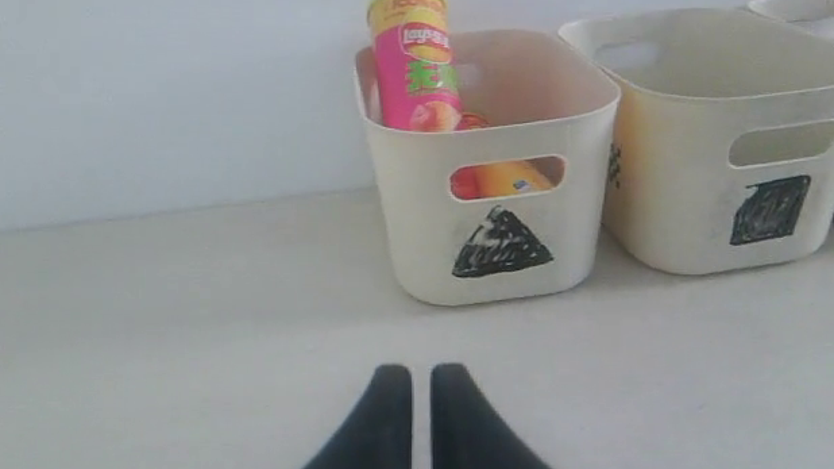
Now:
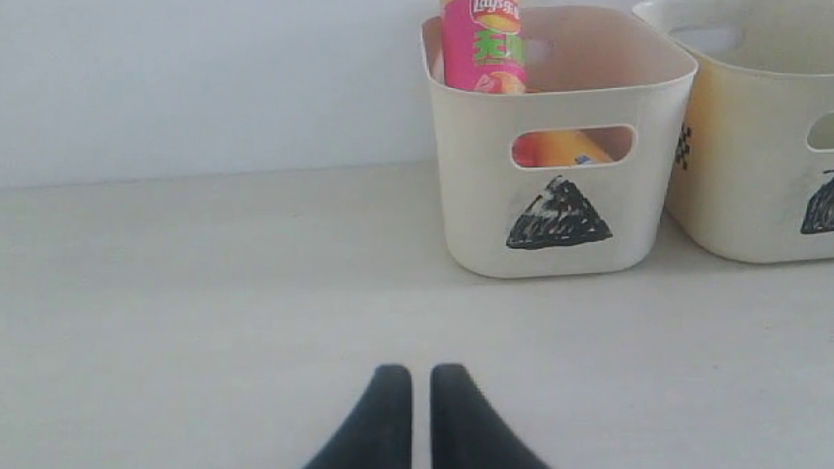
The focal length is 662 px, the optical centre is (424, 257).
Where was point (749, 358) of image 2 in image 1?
[689, 372]
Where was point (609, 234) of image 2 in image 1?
[550, 258]
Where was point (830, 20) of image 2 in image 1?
[745, 34]
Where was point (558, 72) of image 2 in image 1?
[491, 94]
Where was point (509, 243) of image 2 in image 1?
[455, 273]
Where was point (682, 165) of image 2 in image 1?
[615, 184]
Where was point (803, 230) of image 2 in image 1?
[733, 242]
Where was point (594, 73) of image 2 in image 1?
[526, 94]
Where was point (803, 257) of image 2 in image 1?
[734, 266]
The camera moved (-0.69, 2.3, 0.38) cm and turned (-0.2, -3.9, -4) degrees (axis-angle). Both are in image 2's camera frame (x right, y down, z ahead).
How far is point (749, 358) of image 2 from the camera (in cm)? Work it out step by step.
In image 1: (689, 372)
Lens distortion: small
Without the rotation = (689, 372) rotated by (0.2, 3.9, 4) degrees = (734, 393)
Parallax in y = 393 - 358 = 35 px
Pixels from centre = 393 - 257 = 136 px
Depth = (focal length · move down - pixels from centre · move ahead) / parallax = (662 · 2.3 - 136 · 0.38) / 35 = (1522.6 - 51.68) / 35 = 1470.92 / 35 = 42.0 cm
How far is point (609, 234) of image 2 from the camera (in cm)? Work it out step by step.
In image 1: (550, 258)
Lens distortion: small
Without the rotation = (550, 258) rotated by (0.2, 3.9, 4) degrees = (597, 266)
Parallax in y = 266 - 234 = 32 px
Pixels from centre = 266 - 257 = 9 px
Depth = (focal length · move down - pixels from centre · move ahead) / parallax = (662 · 2.3 - 9 · 0.38) / 32 = (1522.6 - 3.42) / 32 = 1519.18 / 32 = 47.5 cm
